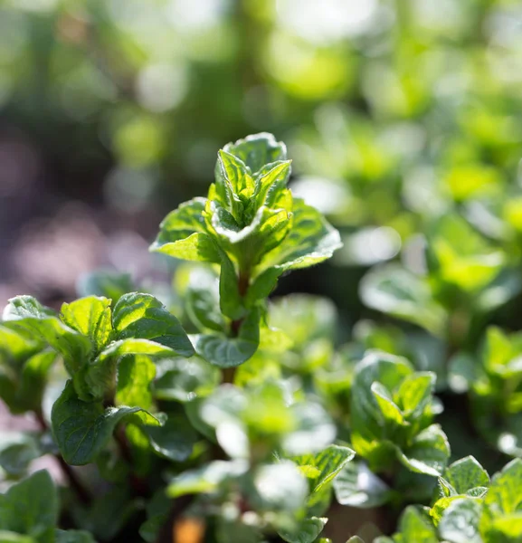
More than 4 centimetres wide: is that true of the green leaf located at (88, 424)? No.
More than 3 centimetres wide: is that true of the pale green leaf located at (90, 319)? No.
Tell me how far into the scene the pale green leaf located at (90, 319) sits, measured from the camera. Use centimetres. 22.4 centimetres.
